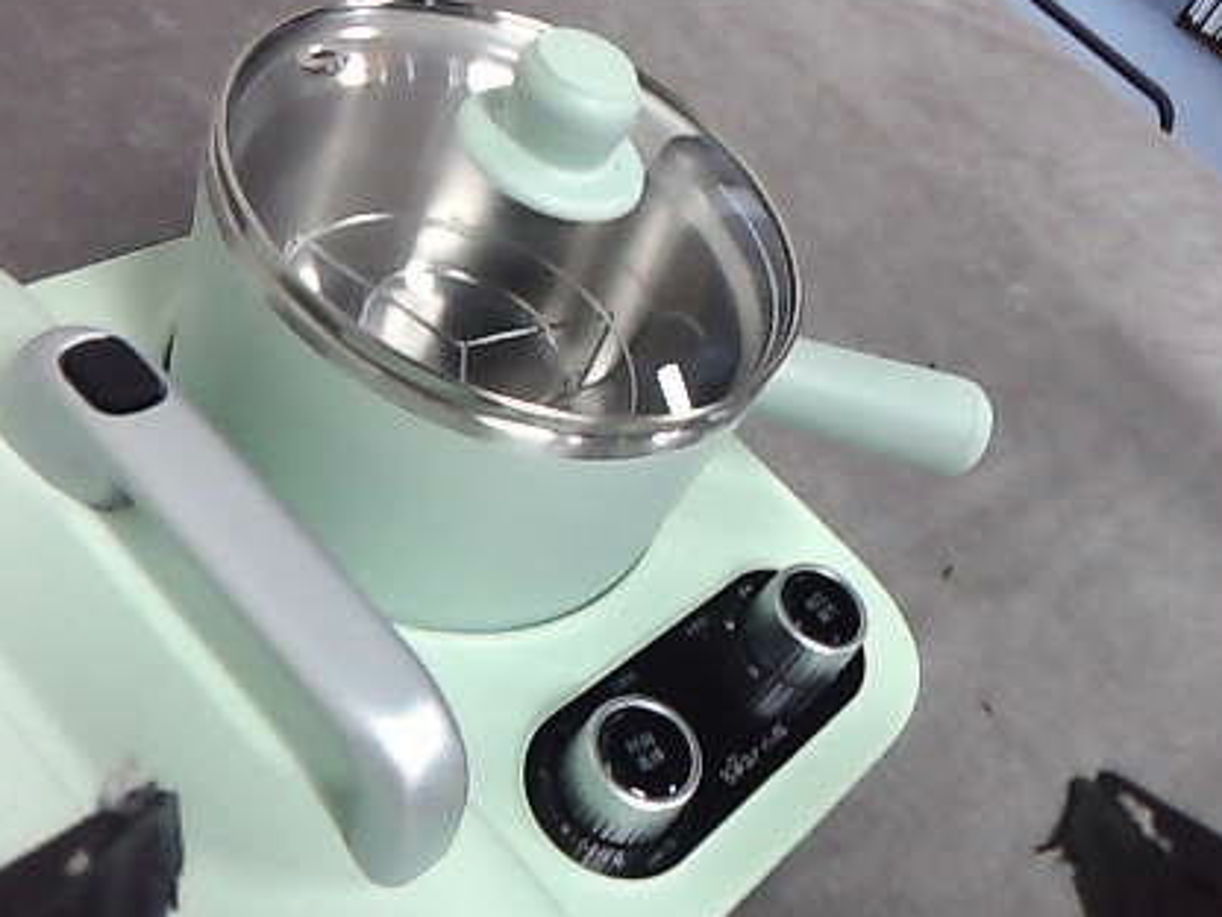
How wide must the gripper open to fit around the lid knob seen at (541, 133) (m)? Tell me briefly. The lid knob seen at (541, 133) is approximately 0.041 m in width.
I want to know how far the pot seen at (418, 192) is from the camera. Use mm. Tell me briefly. The pot seen at (418, 192) lies at roughly 356 mm from the camera.
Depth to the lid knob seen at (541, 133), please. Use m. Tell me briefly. Looking through the camera, the lid knob seen at (541, 133) is about 0.314 m away.
